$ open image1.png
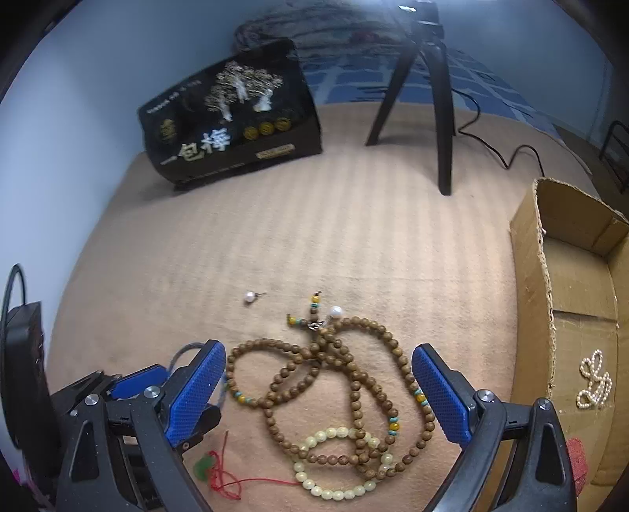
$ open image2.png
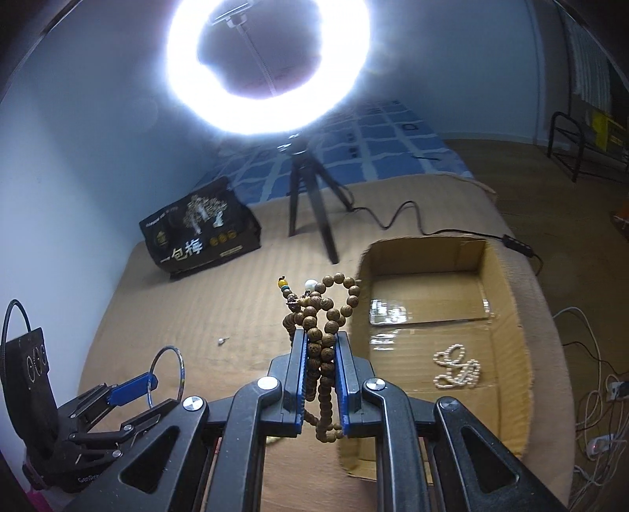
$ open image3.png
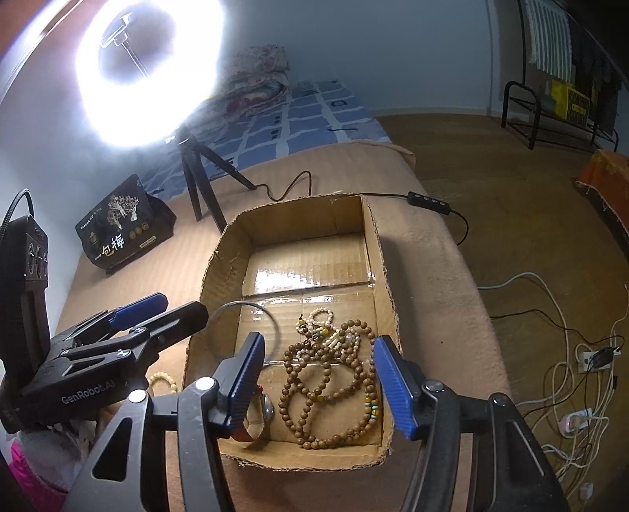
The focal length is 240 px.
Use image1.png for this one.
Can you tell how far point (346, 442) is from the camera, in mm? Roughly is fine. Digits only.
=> 129
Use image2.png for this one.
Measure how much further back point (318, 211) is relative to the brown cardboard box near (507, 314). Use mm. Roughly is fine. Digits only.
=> 159
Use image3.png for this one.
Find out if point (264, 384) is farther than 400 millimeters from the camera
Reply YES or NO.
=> NO
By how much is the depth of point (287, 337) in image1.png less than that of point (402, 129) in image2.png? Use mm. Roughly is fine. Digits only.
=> 565
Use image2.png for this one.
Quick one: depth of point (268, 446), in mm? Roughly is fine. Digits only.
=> 225
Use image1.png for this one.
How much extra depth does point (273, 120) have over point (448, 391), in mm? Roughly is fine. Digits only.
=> 164
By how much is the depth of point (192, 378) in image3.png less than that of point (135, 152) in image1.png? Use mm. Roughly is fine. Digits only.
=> 258
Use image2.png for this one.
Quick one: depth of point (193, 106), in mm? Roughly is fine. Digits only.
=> 250
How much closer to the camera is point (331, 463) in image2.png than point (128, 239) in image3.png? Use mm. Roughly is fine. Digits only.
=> 190
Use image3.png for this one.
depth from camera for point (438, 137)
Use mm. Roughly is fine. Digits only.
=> 1069
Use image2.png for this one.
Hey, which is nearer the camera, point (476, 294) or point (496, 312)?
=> point (496, 312)
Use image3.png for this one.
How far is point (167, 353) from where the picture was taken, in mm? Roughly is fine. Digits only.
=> 268
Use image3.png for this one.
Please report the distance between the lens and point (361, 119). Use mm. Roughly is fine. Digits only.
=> 590
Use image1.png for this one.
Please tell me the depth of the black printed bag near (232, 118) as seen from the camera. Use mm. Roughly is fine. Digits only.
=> 234
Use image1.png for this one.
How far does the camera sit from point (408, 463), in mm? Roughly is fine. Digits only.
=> 106
